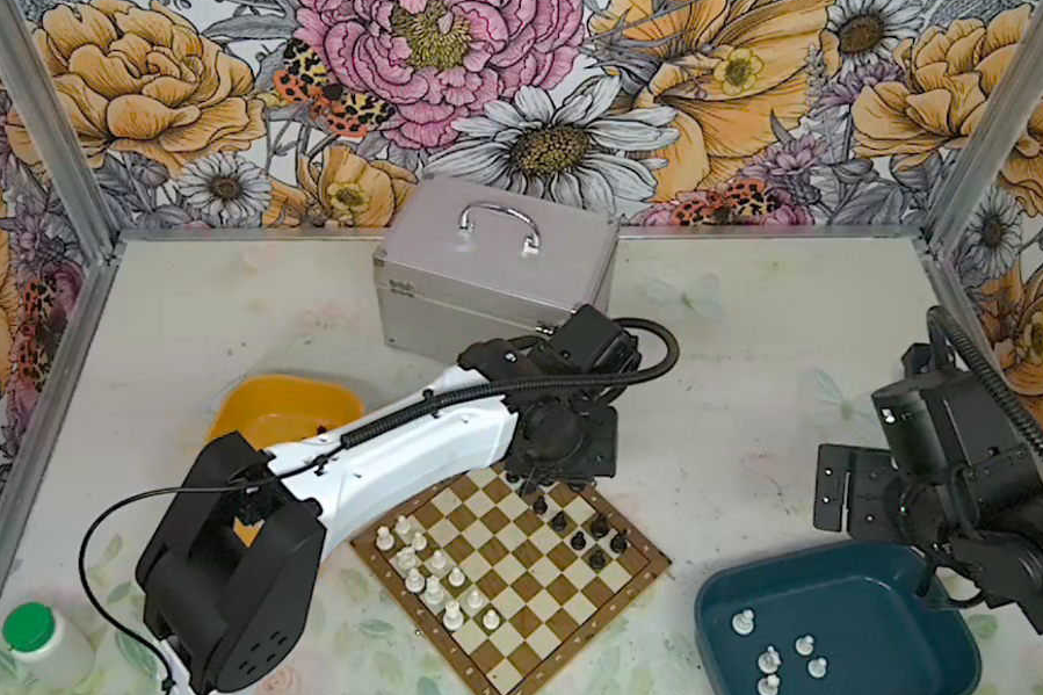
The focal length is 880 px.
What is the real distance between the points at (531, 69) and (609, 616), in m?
0.644
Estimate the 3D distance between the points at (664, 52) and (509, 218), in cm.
29.3
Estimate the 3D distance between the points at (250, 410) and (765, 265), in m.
0.717
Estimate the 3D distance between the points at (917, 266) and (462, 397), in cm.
88.5
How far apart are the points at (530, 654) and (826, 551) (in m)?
0.315
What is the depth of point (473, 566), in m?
0.917
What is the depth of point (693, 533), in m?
0.951
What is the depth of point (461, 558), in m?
0.914
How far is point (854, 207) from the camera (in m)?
1.273
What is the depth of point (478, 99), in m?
1.123
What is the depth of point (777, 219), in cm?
129.5
